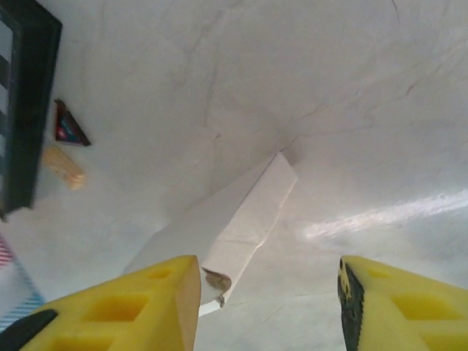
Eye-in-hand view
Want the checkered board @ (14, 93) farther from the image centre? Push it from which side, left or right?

right

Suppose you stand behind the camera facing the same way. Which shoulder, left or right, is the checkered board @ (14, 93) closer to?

left

